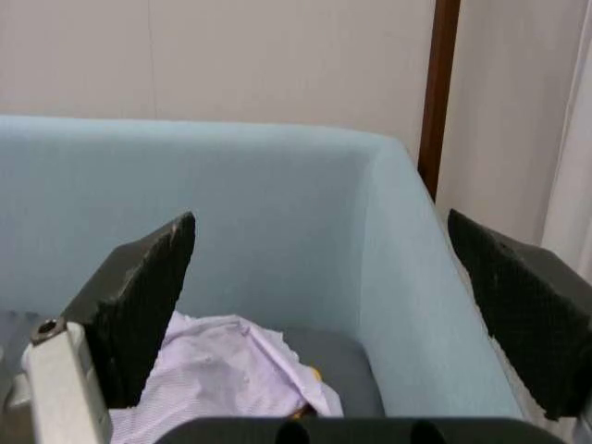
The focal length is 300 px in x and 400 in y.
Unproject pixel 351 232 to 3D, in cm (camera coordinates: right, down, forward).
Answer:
(12.2, 1.1, 63.8)

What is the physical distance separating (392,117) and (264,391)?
0.564m

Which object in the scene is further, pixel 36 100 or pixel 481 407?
pixel 36 100

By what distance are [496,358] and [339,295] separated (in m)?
0.370

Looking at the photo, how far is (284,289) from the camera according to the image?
0.671 metres

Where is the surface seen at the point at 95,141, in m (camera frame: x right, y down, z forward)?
(-0.426, -0.137, 0.644)

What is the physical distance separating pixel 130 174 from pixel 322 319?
0.482 metres

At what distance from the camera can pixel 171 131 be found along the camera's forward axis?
0.640 metres

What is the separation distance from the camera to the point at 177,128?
2.105 feet

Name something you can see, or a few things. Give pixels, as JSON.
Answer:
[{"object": "shirt", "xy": [221, 376]}]

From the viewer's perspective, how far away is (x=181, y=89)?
0.766 m

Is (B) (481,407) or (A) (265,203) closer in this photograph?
(B) (481,407)

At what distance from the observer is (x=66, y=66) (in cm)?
76.8

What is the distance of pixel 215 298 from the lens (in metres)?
0.680

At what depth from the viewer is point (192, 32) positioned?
0.741m

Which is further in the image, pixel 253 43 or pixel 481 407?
pixel 253 43

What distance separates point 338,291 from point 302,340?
4.44 inches

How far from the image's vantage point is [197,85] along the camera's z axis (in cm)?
76.2
